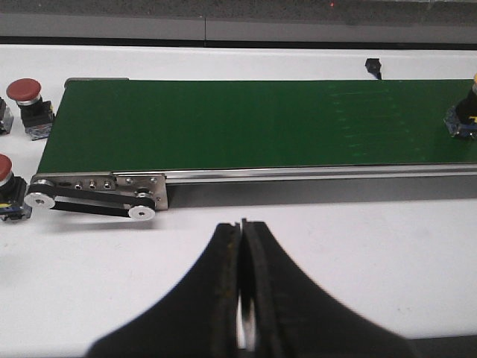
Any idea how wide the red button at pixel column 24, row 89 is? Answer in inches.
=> 1.5 inches
